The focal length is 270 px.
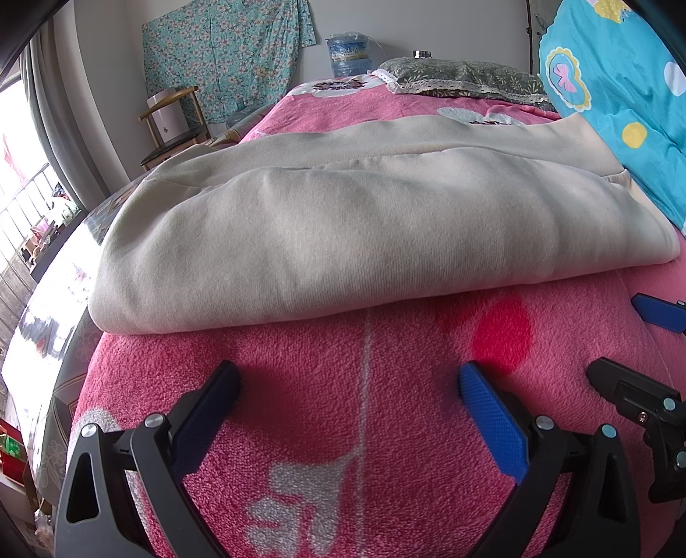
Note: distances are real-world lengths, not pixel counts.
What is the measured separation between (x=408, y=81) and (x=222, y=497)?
69.5cm

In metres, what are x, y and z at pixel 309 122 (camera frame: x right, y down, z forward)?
(-0.065, -0.301, 0.461)

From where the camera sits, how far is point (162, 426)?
0.060 m

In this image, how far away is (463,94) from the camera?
43.7 cm

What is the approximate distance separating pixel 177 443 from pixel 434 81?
668mm

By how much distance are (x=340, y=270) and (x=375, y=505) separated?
8.7 centimetres

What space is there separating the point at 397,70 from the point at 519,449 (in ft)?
2.384

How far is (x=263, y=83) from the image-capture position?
1762mm

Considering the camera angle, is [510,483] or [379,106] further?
[379,106]

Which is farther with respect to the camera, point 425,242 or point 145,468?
point 425,242

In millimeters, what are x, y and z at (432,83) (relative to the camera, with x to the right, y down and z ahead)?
(191, -425, 456)

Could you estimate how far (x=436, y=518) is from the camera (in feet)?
0.208

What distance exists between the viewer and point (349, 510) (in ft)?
0.232

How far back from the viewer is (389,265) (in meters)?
0.095

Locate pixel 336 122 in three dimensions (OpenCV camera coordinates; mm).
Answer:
(-13, -280, 432)

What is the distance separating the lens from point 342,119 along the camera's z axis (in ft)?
1.435

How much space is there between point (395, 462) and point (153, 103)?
3.109 metres

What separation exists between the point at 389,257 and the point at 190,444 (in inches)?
3.62

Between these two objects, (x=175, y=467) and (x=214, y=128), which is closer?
(x=175, y=467)

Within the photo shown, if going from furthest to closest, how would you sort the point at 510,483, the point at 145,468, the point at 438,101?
the point at 438,101 → the point at 510,483 → the point at 145,468

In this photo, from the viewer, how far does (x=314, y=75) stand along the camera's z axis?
64.35 inches

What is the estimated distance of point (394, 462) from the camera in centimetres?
8.2

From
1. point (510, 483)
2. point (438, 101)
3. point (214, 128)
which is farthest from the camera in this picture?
point (214, 128)
